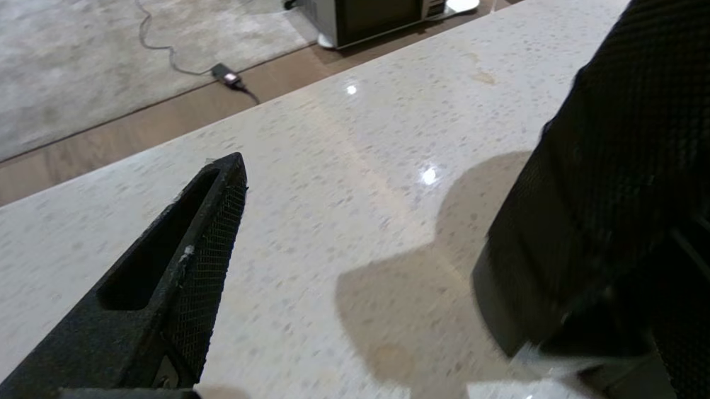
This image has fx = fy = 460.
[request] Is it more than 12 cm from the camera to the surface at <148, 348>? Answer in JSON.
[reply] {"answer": false}
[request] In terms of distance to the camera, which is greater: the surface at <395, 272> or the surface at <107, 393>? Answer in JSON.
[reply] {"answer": "surface at <395, 272>"}
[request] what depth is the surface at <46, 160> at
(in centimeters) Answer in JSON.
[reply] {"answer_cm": 137.7}
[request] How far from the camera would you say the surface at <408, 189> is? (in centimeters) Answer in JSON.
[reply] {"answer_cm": 25.0}
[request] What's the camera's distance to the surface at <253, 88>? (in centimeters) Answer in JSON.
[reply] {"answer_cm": 153.1}
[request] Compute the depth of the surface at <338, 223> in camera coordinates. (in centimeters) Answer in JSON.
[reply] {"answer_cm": 23.8}
